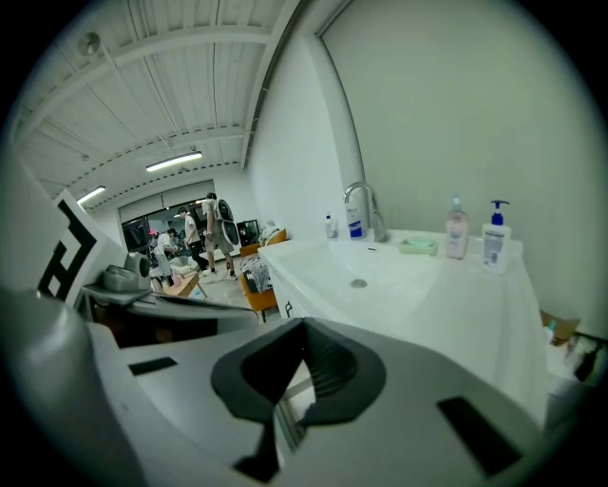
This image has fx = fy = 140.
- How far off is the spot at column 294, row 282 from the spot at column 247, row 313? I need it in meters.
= 0.232
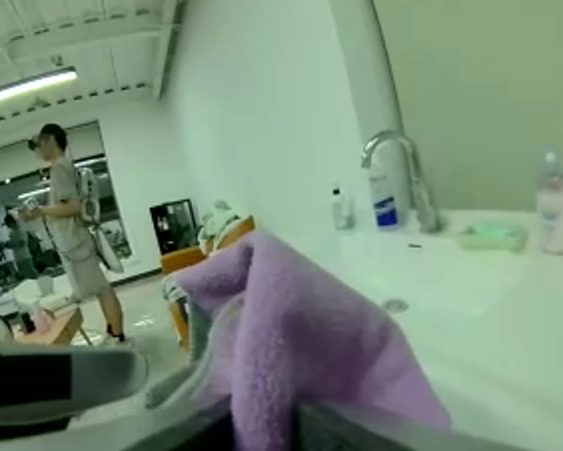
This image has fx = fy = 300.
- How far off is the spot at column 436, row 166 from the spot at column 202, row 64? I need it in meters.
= 2.004
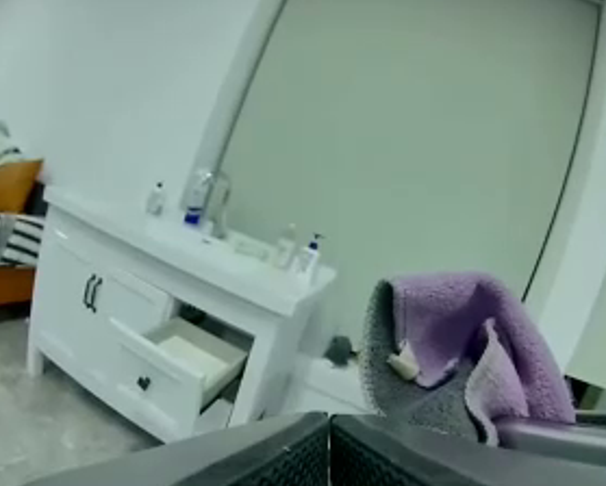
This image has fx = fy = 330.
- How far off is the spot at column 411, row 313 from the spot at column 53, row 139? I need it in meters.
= 2.322
